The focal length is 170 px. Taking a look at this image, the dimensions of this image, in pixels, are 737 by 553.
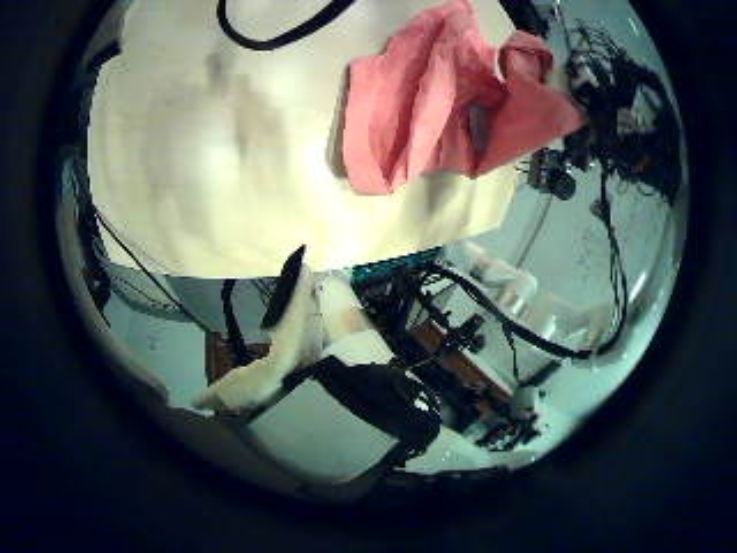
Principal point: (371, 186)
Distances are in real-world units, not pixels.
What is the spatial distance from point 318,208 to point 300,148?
0.09m

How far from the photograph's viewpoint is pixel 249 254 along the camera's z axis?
201 mm

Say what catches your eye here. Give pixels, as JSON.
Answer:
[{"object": "shirt", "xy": [427, 104]}, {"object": "table", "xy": [208, 139]}]

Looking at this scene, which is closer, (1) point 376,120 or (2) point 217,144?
(2) point 217,144

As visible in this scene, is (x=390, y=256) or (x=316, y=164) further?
(x=390, y=256)

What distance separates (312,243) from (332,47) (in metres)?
0.26

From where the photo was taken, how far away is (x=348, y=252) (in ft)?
0.94

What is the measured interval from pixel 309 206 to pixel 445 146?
23.7 cm

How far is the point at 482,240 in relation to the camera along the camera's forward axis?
1138 mm

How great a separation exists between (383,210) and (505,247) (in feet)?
4.03

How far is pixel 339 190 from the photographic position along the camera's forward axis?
0.24 metres

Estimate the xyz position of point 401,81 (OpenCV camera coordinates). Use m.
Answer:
(0.039, -0.135, 0.201)

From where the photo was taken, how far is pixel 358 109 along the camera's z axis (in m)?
0.19

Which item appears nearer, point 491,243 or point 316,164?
point 316,164

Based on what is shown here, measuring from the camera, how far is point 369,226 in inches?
11.43

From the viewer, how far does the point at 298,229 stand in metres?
0.23

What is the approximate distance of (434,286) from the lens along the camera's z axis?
115.8cm

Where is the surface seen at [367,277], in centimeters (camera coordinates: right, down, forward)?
(-1.0, 23.4, 41.7)
